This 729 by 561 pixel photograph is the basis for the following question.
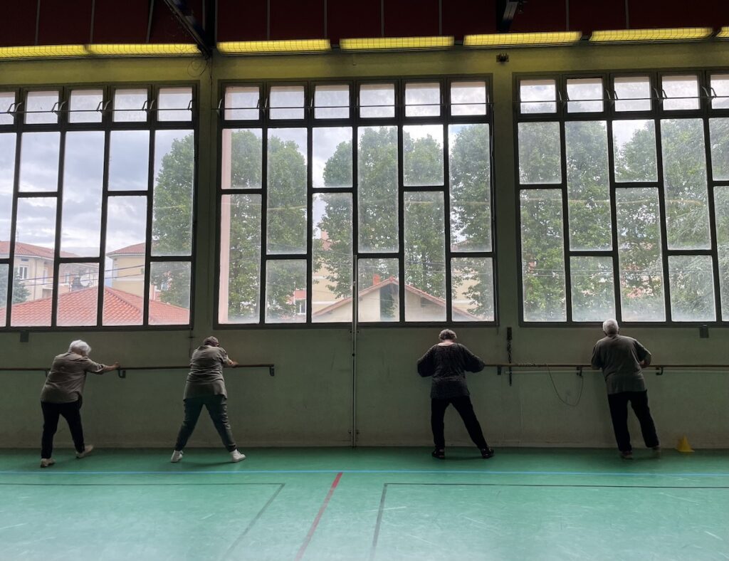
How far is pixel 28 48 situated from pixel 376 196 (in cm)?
466

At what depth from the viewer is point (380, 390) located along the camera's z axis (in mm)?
6547

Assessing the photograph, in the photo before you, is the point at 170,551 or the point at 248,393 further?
the point at 248,393

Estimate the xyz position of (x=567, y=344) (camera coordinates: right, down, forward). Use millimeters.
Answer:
(2366, 744, 6500)

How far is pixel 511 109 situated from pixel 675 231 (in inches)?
95.6

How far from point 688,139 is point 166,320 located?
6.69 metres

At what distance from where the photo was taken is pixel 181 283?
6.85m

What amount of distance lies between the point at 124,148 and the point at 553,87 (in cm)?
545

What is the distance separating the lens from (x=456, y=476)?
5.09 meters

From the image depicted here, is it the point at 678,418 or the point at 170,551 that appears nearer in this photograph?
the point at 170,551

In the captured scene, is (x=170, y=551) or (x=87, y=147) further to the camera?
(x=87, y=147)

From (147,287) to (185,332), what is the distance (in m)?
0.74

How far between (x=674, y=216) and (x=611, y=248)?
33.1 inches

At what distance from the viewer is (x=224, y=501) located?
4.38 meters

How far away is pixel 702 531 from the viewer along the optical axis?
12.0 feet

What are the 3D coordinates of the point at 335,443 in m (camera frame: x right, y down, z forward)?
(-0.34, 1.91, 6.50)

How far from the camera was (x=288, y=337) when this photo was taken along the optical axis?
21.9 feet

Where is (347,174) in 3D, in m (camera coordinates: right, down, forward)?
(-0.21, -1.32, 6.92)

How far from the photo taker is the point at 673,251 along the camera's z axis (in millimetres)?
6555

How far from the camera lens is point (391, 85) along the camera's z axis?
704 cm

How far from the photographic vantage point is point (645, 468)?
5367mm
